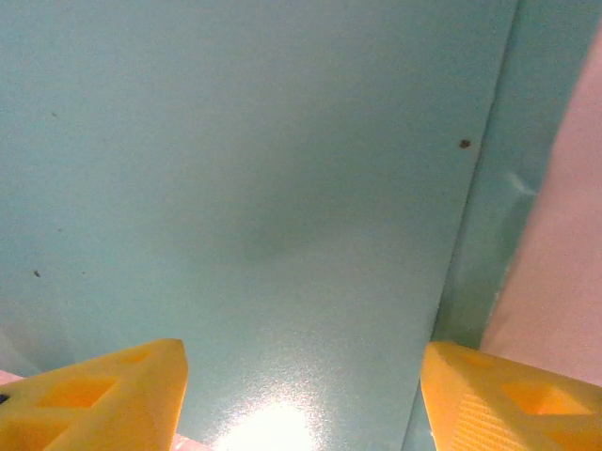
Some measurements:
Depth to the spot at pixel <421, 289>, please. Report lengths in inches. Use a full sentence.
The camera is separated from the spot at pixel <421, 289> by 3in.
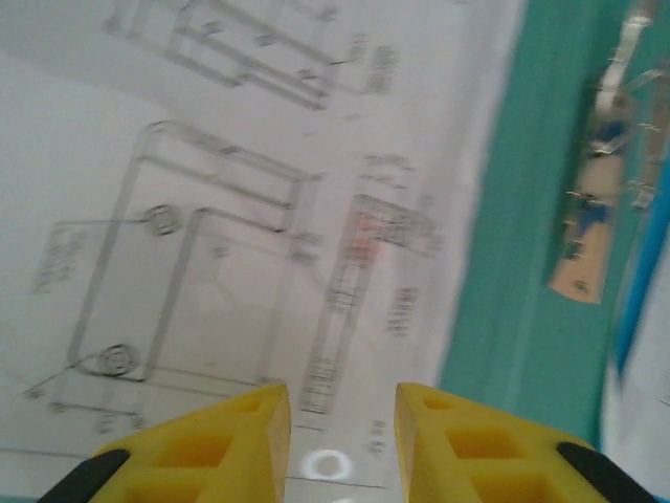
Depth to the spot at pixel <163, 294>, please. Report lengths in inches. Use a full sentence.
The camera is separated from the spot at pixel <163, 294> by 5in.
